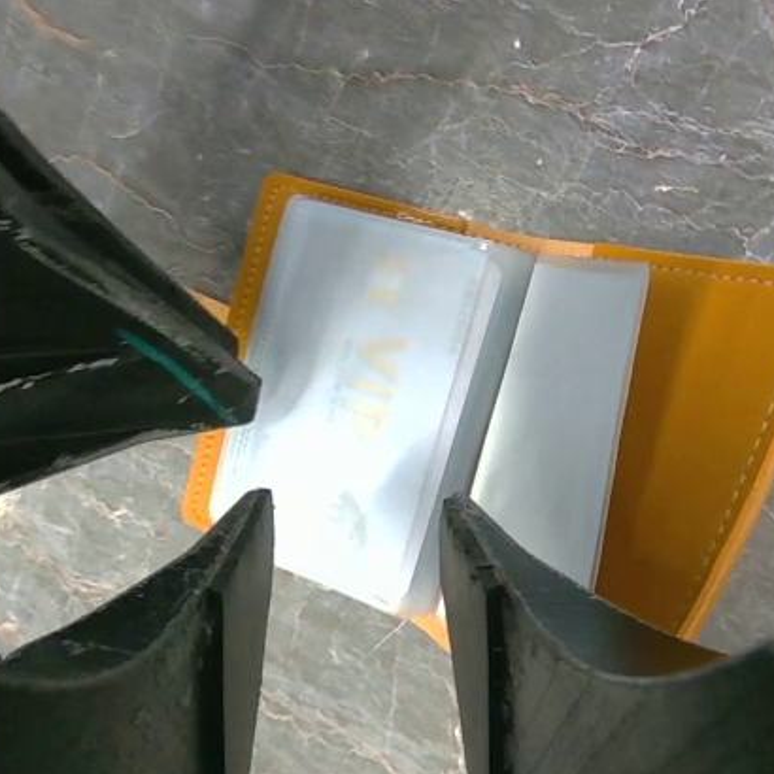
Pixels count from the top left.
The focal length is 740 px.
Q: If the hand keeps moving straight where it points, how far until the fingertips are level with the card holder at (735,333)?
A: ~3.5 cm
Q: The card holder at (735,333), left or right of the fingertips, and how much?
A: 8.3 cm to the right
